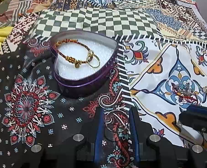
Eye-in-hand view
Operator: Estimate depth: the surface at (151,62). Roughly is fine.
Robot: Close to 21cm.
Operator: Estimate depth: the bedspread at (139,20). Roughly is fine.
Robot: Close to 25cm.
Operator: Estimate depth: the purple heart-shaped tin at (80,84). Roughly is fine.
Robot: Close to 16cm.
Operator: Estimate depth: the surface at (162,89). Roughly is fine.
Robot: Close to 20cm.
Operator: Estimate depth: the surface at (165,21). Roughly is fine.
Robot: Close to 30cm.
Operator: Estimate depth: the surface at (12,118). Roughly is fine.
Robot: Close to 17cm.
